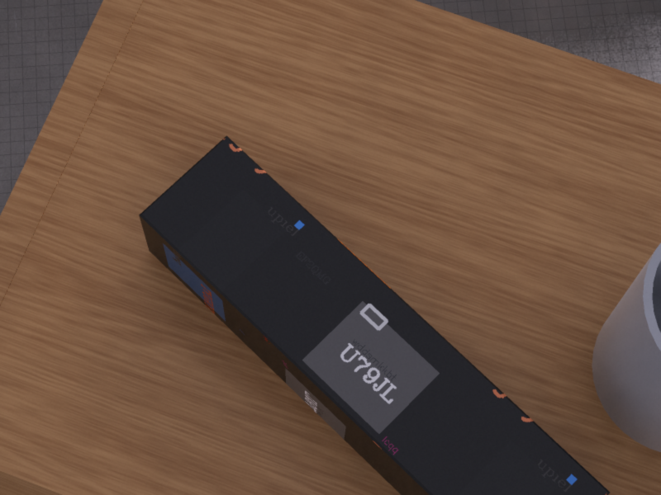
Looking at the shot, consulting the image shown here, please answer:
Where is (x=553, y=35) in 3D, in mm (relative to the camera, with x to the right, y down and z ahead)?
(172, -164, 1162)

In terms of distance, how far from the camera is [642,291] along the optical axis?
48.7 centimetres

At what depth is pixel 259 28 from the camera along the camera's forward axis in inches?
24.08

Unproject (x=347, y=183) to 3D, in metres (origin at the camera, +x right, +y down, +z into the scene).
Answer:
(0.007, -0.025, 0.590)

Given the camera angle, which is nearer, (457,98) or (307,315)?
(307,315)

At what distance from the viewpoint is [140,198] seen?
23.08 inches

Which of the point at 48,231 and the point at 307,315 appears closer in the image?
the point at 307,315

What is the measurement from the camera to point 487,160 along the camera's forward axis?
0.595 meters

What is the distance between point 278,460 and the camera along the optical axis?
554 mm

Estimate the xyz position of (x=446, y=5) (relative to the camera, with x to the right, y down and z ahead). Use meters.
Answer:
(0.090, -0.189, 1.169)

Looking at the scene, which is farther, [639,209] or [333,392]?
[639,209]

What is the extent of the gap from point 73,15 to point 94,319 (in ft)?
2.079

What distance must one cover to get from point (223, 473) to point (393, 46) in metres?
0.187

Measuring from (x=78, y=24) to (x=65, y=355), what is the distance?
63.6 cm

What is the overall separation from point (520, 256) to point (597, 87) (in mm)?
80

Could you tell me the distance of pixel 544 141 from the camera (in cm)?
59.8

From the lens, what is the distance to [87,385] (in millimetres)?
561

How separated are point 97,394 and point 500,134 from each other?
0.188m

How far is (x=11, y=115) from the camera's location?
1.130m

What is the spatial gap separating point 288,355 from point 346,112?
0.397ft

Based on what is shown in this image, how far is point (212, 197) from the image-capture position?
54.3cm
